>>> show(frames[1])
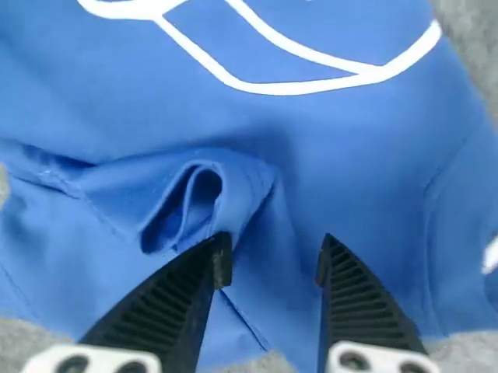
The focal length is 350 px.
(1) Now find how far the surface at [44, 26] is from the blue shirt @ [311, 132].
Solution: roughly 10.0 cm
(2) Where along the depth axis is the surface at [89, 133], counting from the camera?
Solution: roughly 12.8 cm
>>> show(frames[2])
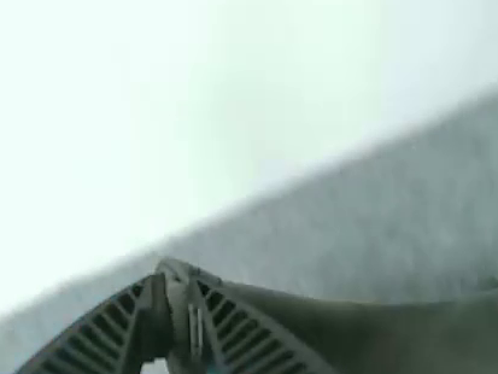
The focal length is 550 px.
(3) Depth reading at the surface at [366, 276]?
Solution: roughly 39.5 cm
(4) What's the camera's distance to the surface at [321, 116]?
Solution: roughly 45.3 cm
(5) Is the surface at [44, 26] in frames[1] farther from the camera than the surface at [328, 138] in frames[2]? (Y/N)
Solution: N
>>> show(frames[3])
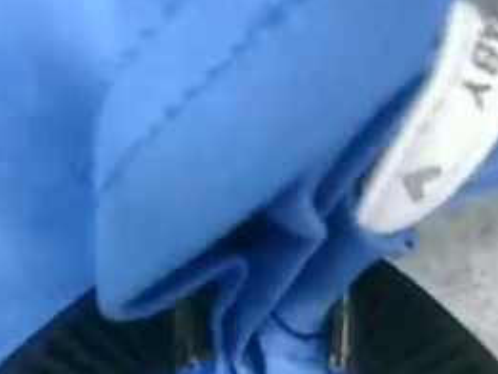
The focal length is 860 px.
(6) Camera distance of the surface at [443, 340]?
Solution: roughly 10.6 cm
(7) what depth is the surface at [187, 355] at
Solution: roughly 11.5 cm
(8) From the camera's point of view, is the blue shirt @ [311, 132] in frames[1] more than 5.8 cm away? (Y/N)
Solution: Y
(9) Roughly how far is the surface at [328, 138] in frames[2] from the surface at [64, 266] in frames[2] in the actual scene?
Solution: roughly 23.7 cm
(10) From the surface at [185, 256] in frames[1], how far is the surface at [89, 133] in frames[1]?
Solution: roughly 5.8 cm
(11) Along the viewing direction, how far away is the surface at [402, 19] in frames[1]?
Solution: roughly 12.3 cm
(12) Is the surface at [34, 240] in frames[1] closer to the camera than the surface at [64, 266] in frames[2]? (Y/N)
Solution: Y
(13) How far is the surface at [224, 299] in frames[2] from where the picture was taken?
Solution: roughly 11.9 cm
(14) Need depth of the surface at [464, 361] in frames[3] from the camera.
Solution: roughly 10.2 cm
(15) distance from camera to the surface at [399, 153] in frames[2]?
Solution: roughly 44.6 cm
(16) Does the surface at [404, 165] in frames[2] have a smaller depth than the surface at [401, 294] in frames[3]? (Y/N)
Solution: N
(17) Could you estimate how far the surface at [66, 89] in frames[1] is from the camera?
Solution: roughly 12.3 cm
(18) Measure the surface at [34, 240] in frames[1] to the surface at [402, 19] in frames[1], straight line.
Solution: roughly 16.1 cm
